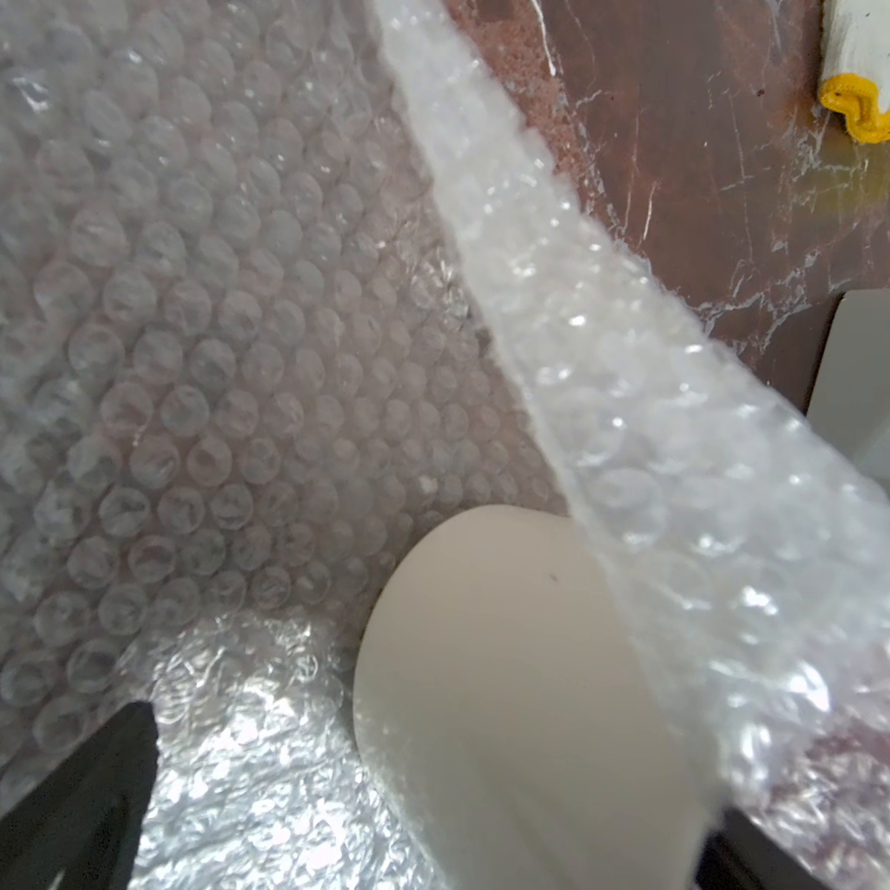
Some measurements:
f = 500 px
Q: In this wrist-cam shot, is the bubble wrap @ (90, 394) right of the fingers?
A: No.
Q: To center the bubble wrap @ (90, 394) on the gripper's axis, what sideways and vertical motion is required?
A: 54 mm left; 52 mm up.
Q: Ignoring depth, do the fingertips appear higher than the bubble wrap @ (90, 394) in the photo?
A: No.
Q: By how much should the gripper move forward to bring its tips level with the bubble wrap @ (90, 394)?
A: About 27 mm.
